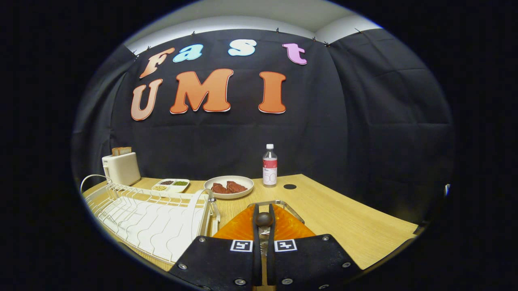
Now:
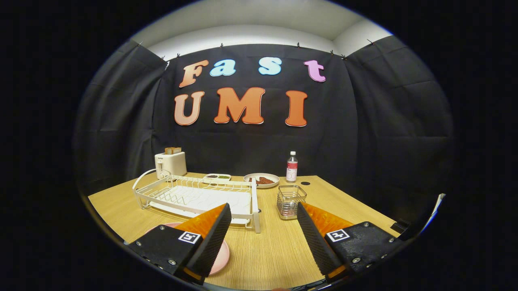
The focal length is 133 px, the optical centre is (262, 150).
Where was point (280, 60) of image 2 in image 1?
[254, 42]
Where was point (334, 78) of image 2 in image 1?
[316, 62]
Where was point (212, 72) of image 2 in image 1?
[175, 59]
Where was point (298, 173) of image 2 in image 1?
[279, 173]
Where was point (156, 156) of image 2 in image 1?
[103, 159]
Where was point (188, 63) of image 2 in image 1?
[155, 53]
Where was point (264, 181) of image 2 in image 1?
[232, 188]
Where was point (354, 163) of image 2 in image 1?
[345, 157]
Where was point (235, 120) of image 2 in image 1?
[195, 108]
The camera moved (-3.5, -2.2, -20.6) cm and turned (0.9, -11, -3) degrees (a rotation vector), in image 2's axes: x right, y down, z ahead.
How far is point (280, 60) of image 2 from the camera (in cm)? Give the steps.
Match in image 1: (254, 42)
Lens distortion: too large to triangulate
Estimated depth ≈ 83.0 cm
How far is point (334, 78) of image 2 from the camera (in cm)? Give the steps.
Match in image 1: (316, 62)
Lens distortion: too large to triangulate
Estimated depth ≈ 81.3 cm
